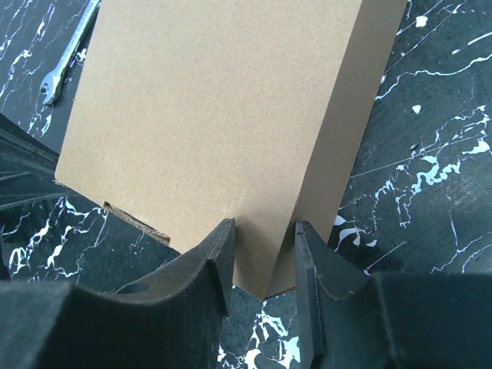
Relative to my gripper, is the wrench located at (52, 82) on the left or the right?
Should be left.

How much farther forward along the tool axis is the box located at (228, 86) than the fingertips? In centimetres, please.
The box located at (228, 86): 5.8 cm.

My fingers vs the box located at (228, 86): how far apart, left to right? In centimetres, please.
1.7 cm to the left or so.

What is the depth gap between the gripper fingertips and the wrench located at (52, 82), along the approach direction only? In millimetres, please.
About 238 mm.

